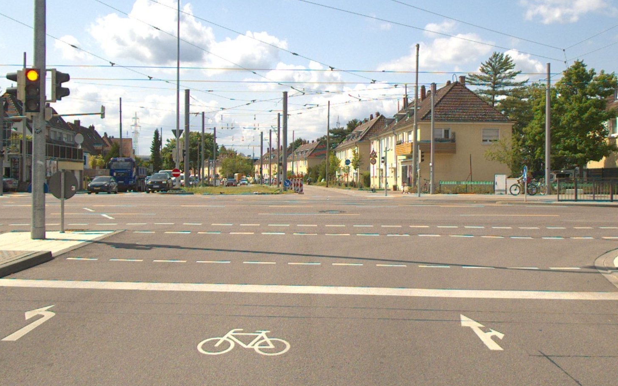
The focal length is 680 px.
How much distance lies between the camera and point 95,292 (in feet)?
27.3

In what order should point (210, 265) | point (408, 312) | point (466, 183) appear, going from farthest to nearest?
point (466, 183) → point (210, 265) → point (408, 312)

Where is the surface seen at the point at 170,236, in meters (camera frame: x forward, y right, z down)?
(14.49, -2.89, 0.87)

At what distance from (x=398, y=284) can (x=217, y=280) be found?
244 cm

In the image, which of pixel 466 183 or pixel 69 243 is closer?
pixel 69 243

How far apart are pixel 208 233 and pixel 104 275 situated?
18.6 feet

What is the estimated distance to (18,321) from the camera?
6.77m

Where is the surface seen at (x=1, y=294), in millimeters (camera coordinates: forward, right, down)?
(8117, -3549, 1111)

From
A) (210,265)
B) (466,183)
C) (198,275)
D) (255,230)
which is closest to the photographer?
(198,275)

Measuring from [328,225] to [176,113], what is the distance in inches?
1357

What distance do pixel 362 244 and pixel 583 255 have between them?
4149 millimetres

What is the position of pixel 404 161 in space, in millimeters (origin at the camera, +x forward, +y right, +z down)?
(69039, 9797, -3044)

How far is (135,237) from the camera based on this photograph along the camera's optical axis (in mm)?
14213

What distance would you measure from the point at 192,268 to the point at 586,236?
952cm

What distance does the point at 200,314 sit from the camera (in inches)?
284

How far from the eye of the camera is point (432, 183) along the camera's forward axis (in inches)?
2082

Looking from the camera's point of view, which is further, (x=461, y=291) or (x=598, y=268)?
(x=598, y=268)

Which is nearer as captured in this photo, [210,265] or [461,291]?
[461,291]

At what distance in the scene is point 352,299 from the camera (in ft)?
26.7

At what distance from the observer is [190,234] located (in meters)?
14.7

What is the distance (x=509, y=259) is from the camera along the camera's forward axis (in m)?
11.7

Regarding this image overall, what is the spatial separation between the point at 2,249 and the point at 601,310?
379 inches

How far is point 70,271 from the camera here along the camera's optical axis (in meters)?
9.81
